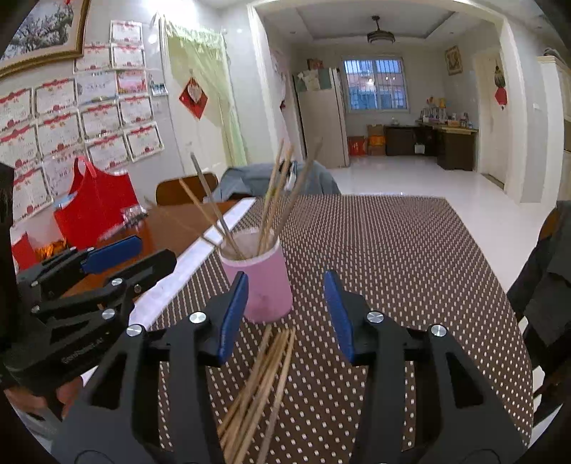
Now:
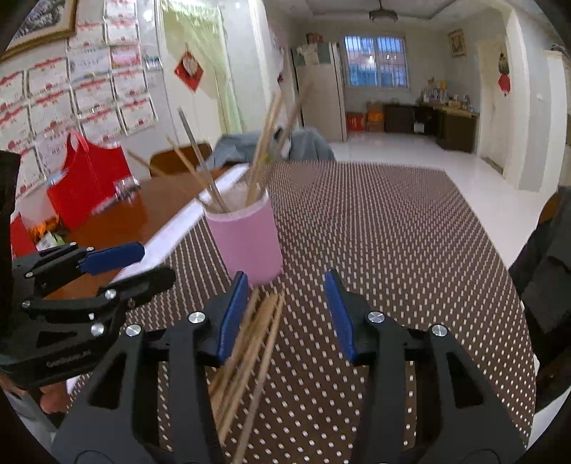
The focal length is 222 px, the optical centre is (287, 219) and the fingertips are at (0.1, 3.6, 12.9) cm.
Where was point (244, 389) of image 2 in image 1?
[260, 416]
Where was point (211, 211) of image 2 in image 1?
[225, 255]
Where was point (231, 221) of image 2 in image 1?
[246, 266]
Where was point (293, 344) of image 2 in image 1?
[304, 376]
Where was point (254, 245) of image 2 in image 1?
[267, 286]
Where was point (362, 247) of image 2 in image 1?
[367, 283]
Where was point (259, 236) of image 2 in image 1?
[271, 278]
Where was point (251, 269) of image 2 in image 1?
[262, 307]
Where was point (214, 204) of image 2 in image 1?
[227, 247]
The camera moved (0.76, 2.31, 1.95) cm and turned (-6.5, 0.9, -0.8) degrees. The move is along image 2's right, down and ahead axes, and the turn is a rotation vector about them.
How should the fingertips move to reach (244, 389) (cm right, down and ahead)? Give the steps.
Same point in image 1: (260, 416)
Lens distortion: too large to triangulate
Estimated depth ~ 16.1 cm
Right of the camera ~ -4.0 cm
Down from the camera ~ 16.2 cm
Offset = (right, down, depth) - fingertips = (-4.0, 16.2, 16.1) - (0.1, 3.6, 12.9) = (-4.1, 12.6, 3.2) cm
Would the fingertips close on that exact spot? no
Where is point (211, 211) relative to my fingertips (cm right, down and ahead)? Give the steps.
Same point in image 1: (225, 255)
Lens distortion: too large to triangulate
Estimated depth ~ 25.2 cm
Right of the camera ~ -9.0 cm
Down from the camera ~ -1.0 cm
Offset = (right, down, depth) - fingertips = (-9.0, -1.0, 25.2) - (0.1, 3.6, 12.9) = (-9.1, -4.6, 12.3) cm
Would the fingertips close on that exact spot? no
